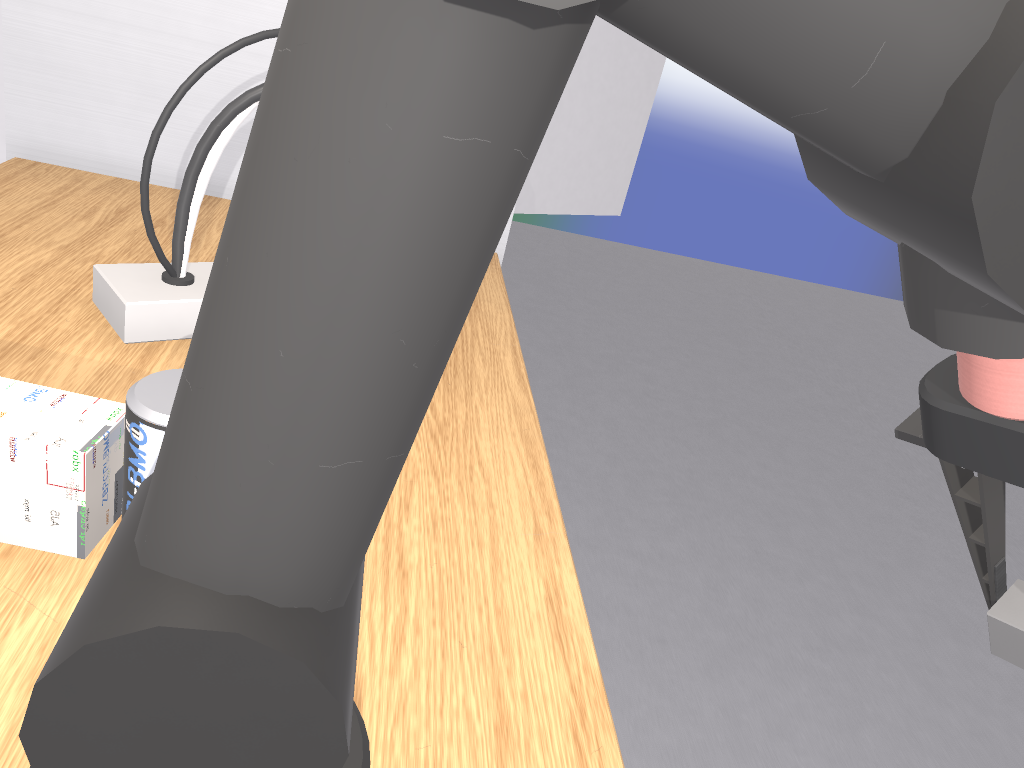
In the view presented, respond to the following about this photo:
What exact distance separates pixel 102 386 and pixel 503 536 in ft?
1.162

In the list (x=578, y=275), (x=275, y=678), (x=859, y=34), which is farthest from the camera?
(x=578, y=275)

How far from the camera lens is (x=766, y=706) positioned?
1.685 metres

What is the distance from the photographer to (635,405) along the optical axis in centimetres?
287.7

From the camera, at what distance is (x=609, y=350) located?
3298 millimetres

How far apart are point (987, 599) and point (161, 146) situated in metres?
1.151

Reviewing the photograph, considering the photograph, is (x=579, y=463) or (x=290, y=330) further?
(x=579, y=463)

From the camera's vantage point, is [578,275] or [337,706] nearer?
[337,706]

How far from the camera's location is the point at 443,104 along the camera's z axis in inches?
8.43

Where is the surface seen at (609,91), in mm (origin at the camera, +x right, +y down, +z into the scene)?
(600, -1801, 5043)

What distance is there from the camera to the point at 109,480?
0.506m

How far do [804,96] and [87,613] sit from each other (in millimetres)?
284

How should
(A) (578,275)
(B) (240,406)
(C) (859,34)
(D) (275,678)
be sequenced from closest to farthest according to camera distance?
(C) (859,34) < (B) (240,406) < (D) (275,678) < (A) (578,275)

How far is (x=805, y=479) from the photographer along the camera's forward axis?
104.87 inches

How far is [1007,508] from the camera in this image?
2823 millimetres

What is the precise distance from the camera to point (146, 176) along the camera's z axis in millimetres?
717

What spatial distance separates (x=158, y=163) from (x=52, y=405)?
0.789 m

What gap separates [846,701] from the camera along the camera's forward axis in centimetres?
175.4

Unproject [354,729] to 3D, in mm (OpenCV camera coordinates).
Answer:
(-75, 164, 390)

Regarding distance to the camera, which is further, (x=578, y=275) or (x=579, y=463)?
(x=578, y=275)

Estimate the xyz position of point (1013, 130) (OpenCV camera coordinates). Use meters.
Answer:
(0.129, -0.065, 0.210)

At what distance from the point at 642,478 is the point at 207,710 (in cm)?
220.6

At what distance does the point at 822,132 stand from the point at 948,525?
8.983 feet
